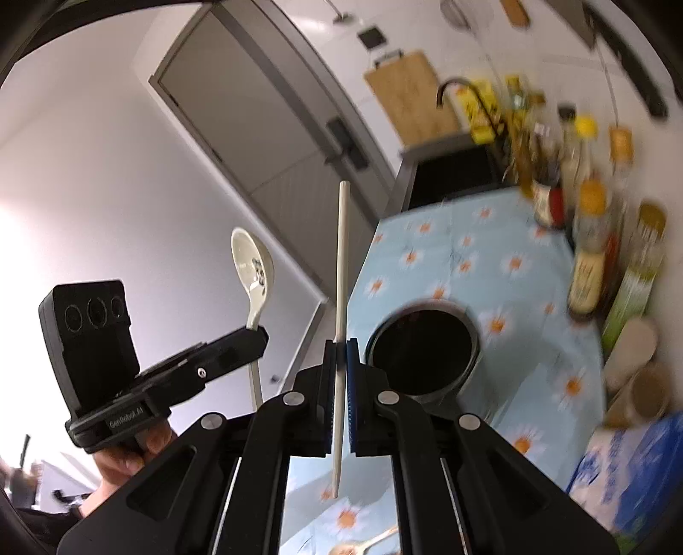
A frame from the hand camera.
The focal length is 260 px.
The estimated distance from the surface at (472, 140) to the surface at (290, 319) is 1554 mm.
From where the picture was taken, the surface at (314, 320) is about 1994 mm away.
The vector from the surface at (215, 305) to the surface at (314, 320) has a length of 818 mm.
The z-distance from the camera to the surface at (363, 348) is 457 mm.
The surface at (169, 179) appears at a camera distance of 1179 mm.
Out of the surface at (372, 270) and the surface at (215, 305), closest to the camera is the surface at (372, 270).
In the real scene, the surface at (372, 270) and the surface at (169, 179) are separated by 1311 mm, point to point.
